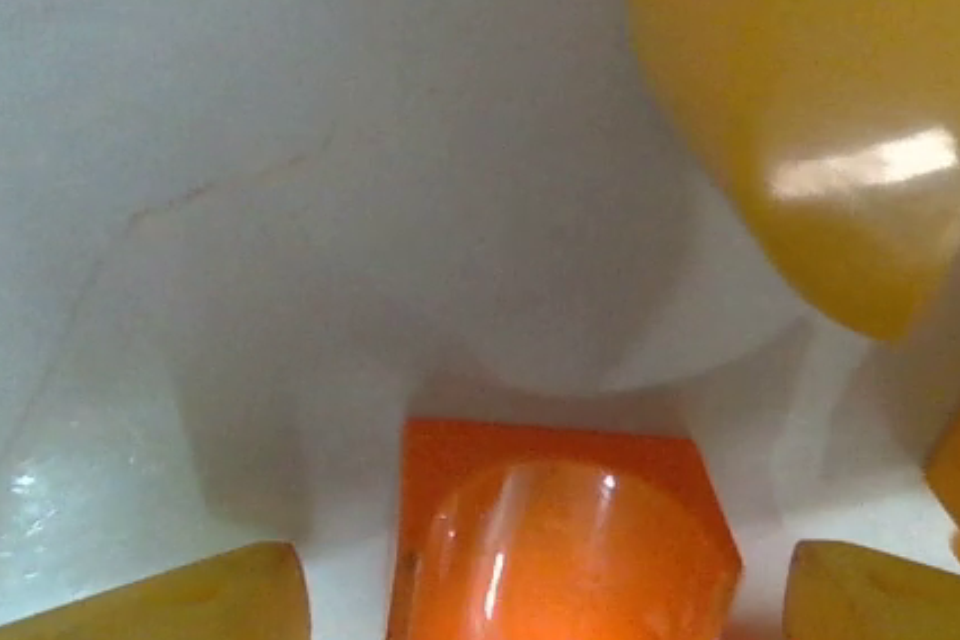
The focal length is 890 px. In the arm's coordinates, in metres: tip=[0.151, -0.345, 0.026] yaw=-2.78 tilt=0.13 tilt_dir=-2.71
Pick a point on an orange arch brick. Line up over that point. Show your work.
Orange arch brick: at (564, 609)
Spot straight below the gripper: (545, 587)
Gap right in the image ~ 0.002 m
Gap up in the image ~ 0.002 m
Image right, in the arm's axes = (cos(yaw), sin(yaw)) = (cos(-2.78), sin(-2.78)) = (-0.935, -0.354)
Image up, in the arm's axes = (-sin(yaw), cos(yaw)) = (0.354, -0.935)
Move = gap right * image right + gap up * image up = 0.002 * (-0.935, -0.354) + 0.002 * (0.354, -0.935) = (-0.001, -0.003) m
Goal = tip + move = (0.151, -0.345) + (-0.001, -0.003) = (0.150, -0.348) m
Length of the move = sqrt((-0.001)**2 + (-0.003)**2) = 0.003 m
Lined up to begin with (within 0.02 m)? 0.003 < 0.02, so yes
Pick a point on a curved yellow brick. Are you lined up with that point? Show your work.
Curved yellow brick: at (891, 14)
Spot straight below the gripper: (545, 587)
Gap right in the image ~ 0.015 m
Gap up in the image ~ 0.063 m
Image right, in the arm's axes = (cos(yaw), sin(yaw)) = (cos(-2.78), sin(-2.78)) = (-0.935, -0.354)
Image up, in the arm's axes = (-sin(yaw), cos(yaw)) = (0.354, -0.935)
Move = gap right * image right + gap up * image up = 0.015 * (-0.935, -0.354) + 0.063 * (0.354, -0.935) = (0.008, -0.064) m
Goal = tip + move = (0.151, -0.345) + (0.008, -0.064) = (0.159, -0.409) m
Length of the move = sqrt(0.008**2 + (-0.064)**2) = 0.064 m
Lined up (within 0.02 m)? 0.064 >= 0.02, so no
